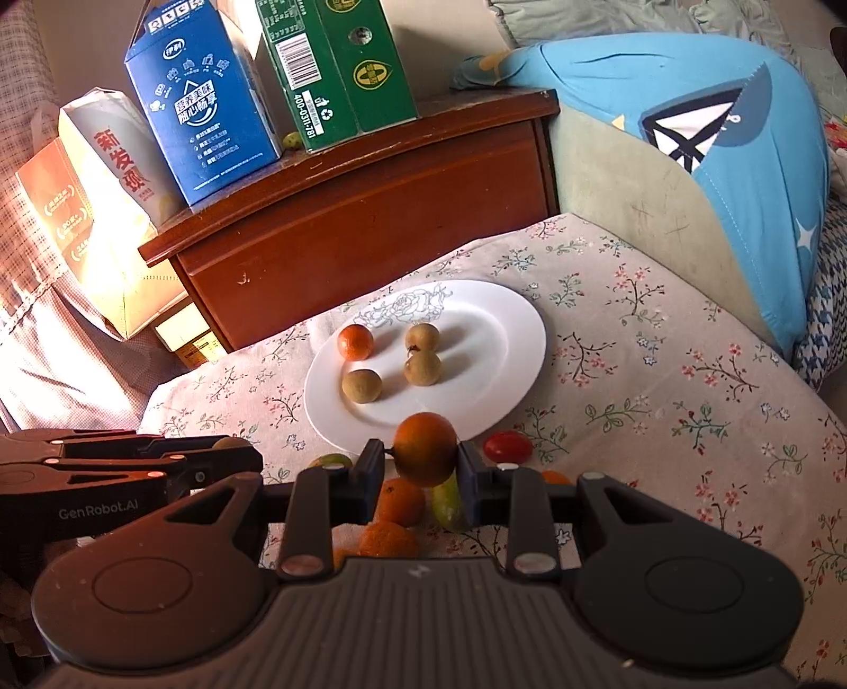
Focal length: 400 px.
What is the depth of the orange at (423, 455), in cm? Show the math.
Actual size ≈ 2.8 cm
Endpoints: (421, 487), (427, 412)
Size in the image = √((427 − 421)² + (487 − 412)²) = 75 px
Distance = focal length × actual size / size in the image = 400 × 2.8 / 75 = 14.9 cm
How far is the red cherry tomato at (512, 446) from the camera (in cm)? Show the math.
Actual size ≈ 3.0 cm
Endpoints: (483, 446), (532, 447)
Size in the image = √((532 − 483)² + (447 − 446)²) = 49 px
Distance = focal length × actual size / size in the image = 400 × 3.0 / 49 = 24.5 cm
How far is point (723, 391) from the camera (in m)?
0.206
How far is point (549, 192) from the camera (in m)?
0.441
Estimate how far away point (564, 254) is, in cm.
37.8
